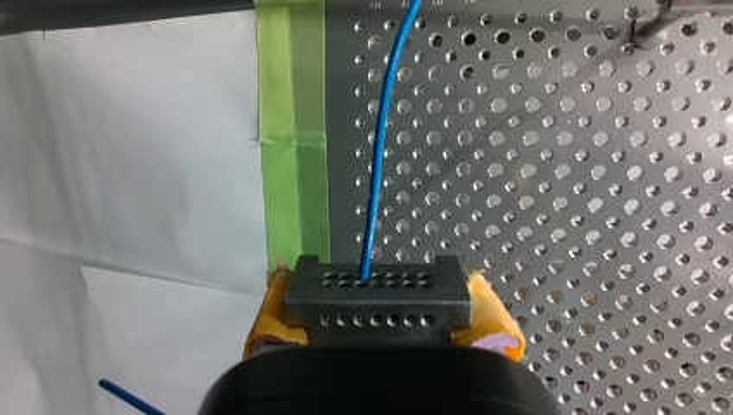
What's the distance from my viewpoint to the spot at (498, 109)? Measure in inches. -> 12.8
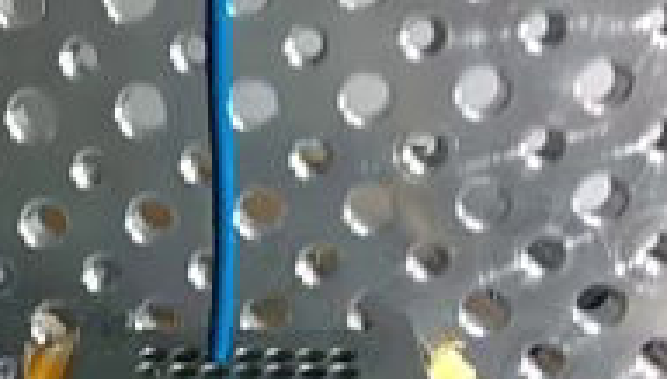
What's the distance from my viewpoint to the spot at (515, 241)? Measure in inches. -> 7.5
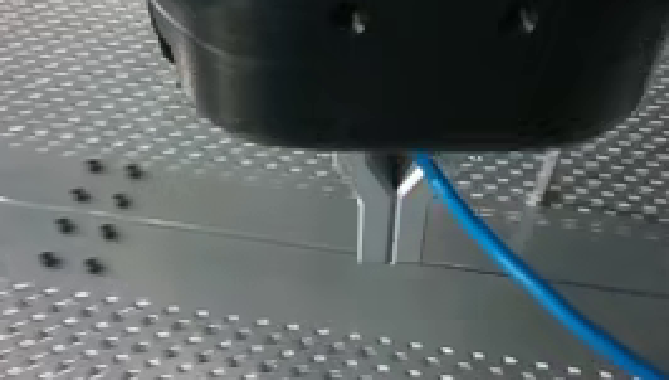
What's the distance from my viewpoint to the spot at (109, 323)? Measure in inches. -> 19.1
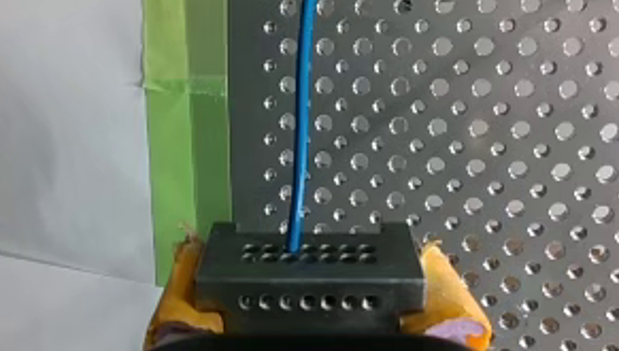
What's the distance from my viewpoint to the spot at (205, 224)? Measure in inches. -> 14.7
